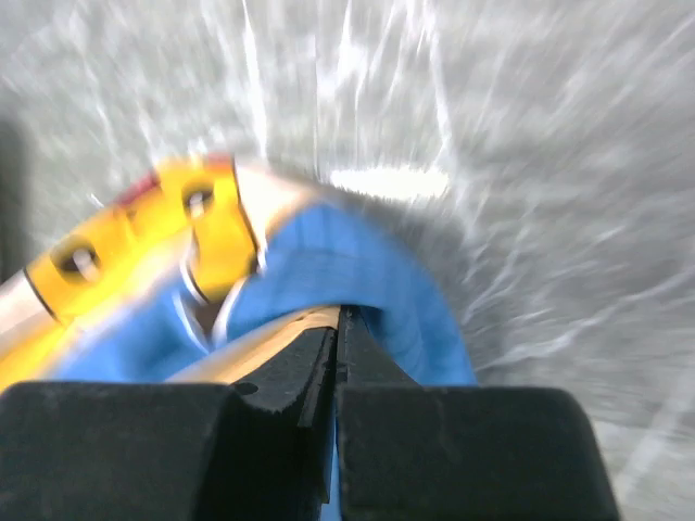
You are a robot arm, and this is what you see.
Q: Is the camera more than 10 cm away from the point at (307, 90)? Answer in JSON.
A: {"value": true}
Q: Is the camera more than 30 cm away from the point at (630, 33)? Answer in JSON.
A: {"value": false}
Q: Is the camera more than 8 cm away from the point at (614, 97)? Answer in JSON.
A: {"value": true}
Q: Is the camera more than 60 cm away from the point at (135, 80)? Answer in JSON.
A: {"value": false}
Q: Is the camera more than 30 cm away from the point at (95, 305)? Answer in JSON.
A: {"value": false}
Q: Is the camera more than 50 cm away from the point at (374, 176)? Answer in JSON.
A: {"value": false}
